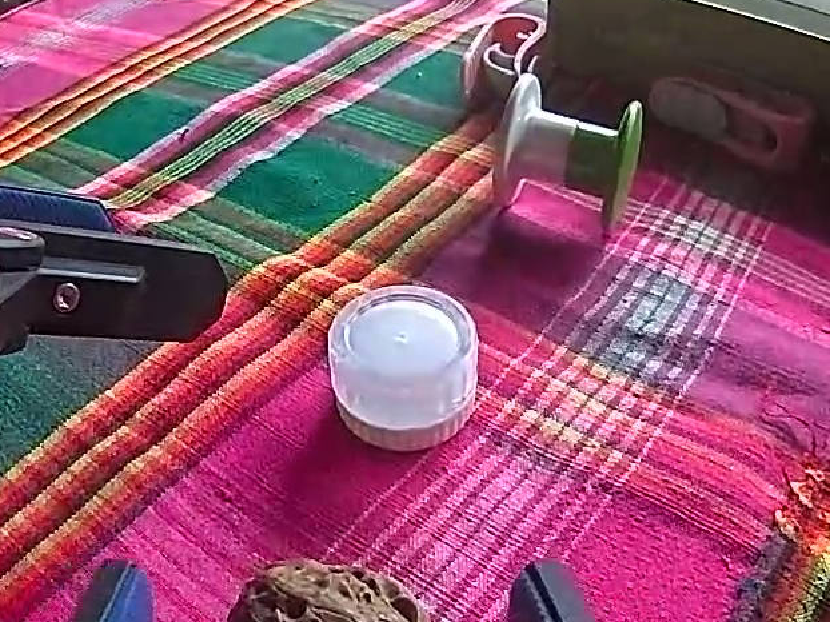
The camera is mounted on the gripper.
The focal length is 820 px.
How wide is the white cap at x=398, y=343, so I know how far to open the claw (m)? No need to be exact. 0.03 metres
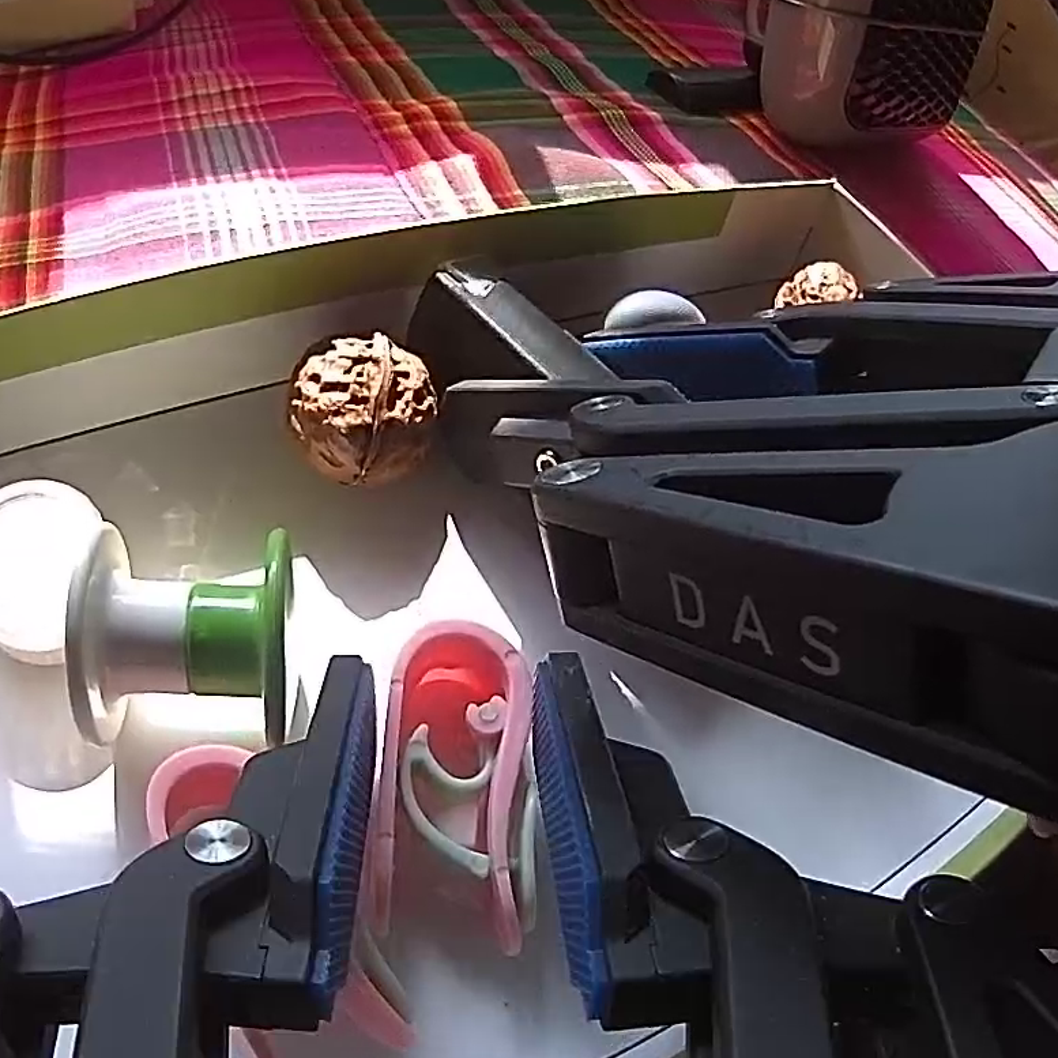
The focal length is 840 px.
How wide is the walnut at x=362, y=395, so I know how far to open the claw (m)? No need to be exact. 0.03 metres
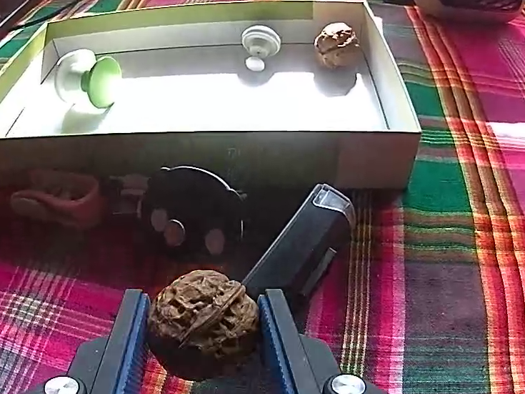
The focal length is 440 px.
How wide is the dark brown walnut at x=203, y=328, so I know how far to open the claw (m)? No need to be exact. 0.03 metres
